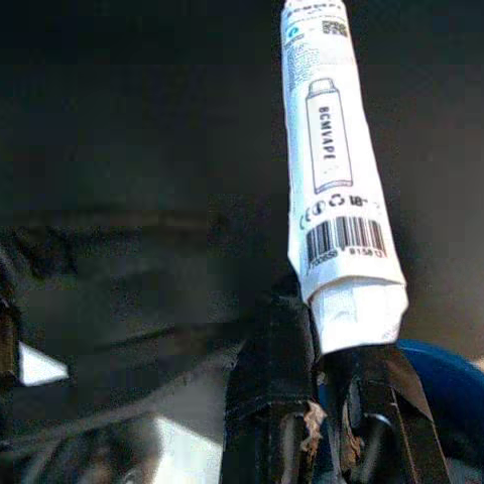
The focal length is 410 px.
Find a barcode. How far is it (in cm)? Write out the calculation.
Position in the image: (344, 232)
Edge pixels: (307, 242), (381, 234)
Span in pixels = √((381 − 307)² + (242 − 234)²) = 74 px
True span ≈ 1.4 cm
Depth = focal length × true span ÷ span in pixels = 410 × 1.4 ÷ 74 = 7.8 cm
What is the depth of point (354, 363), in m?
0.067
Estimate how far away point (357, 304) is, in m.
0.069
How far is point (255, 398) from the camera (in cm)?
6.4
